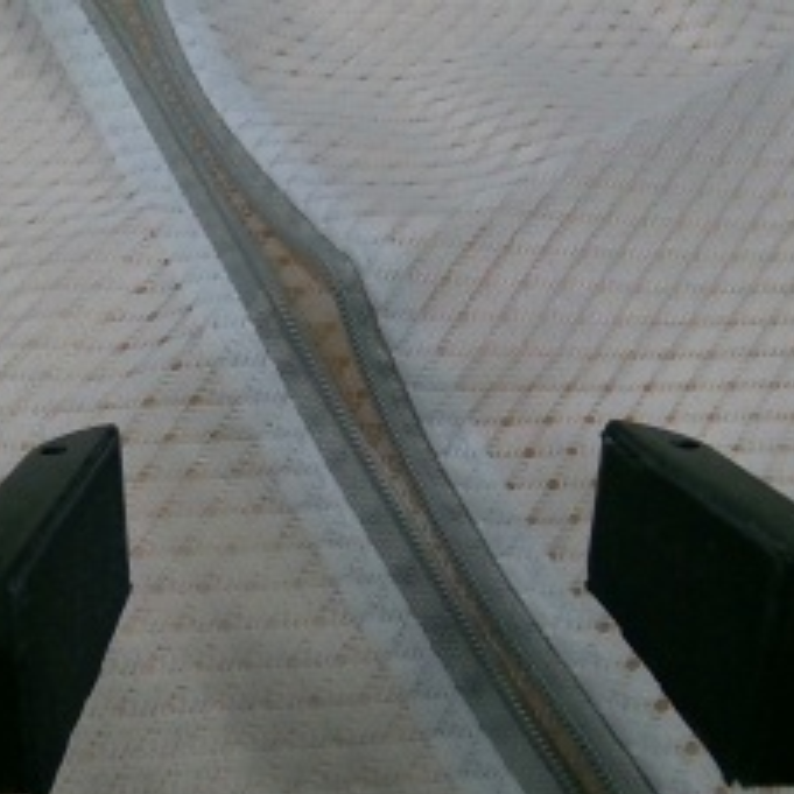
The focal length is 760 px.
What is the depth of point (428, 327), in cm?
14.5
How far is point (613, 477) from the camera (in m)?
0.093
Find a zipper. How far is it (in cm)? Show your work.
Pixel: (351, 372)
Opposite edges: (323, 454), (410, 403)
Size in pixels = sqrt((410 - 323)**2 + (454 - 403)**2) = 101 px
Actual size ~ 1.9 cm
Depth = focal length * actual size / size in pixels = 760 * 1.9 / 101 = 14.3 cm
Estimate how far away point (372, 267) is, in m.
0.148
